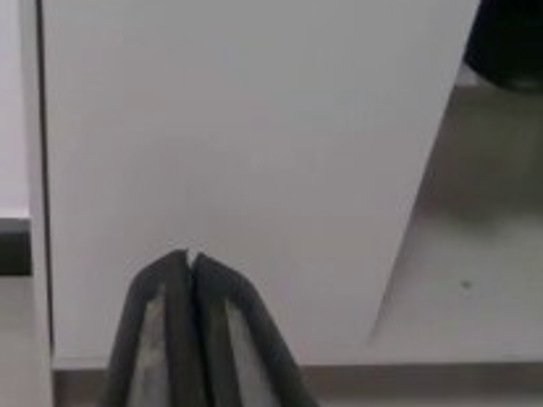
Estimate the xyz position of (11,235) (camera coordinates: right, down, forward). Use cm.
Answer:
(-27.5, 3.1, 88.8)

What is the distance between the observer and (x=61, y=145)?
0.522 metres

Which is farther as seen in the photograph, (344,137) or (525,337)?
(525,337)

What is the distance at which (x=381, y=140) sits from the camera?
1.913 feet

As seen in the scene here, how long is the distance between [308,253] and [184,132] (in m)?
0.141

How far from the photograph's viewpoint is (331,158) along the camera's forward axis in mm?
582

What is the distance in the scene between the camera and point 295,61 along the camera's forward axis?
532 mm

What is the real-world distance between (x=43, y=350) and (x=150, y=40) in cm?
25.4

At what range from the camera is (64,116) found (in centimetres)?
51.2

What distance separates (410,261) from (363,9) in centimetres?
34.7

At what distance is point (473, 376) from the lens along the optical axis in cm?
87.3

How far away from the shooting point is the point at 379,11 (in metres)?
0.526

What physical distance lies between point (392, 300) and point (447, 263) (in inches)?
3.16

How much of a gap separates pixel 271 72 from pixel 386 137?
0.315ft

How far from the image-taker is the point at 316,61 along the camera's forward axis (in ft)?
1.758

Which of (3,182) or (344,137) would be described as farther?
(3,182)

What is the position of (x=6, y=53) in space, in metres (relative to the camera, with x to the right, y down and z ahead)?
(-0.243, -0.138, 0.783)

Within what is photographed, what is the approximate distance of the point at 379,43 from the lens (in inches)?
21.24

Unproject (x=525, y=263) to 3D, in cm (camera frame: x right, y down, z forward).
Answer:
(22.8, 5.8, 84.0)

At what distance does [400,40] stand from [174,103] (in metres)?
0.137

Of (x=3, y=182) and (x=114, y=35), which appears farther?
(x=3, y=182)
